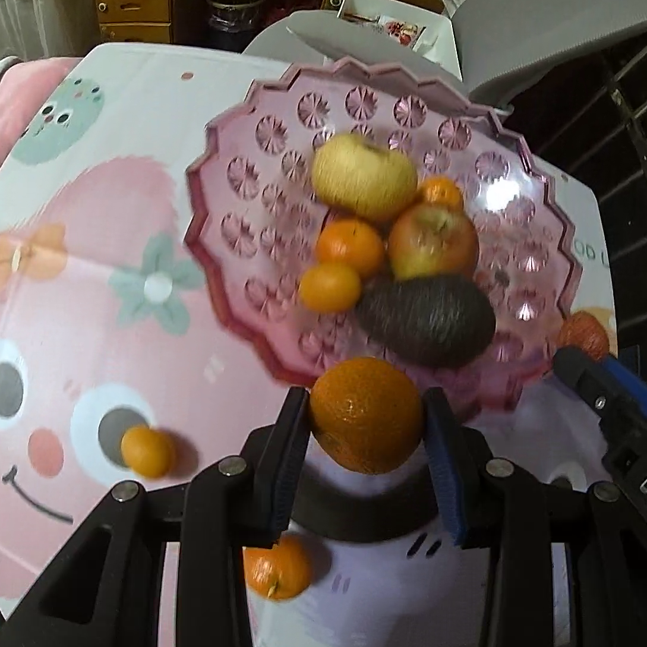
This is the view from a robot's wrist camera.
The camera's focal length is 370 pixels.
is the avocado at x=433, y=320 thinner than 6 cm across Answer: yes
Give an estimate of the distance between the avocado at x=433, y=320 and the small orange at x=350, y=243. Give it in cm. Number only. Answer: 7.5
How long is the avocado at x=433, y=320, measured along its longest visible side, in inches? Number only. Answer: 3.1
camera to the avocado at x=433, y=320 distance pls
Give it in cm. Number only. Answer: 19.2
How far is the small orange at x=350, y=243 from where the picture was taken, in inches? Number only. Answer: 9.0
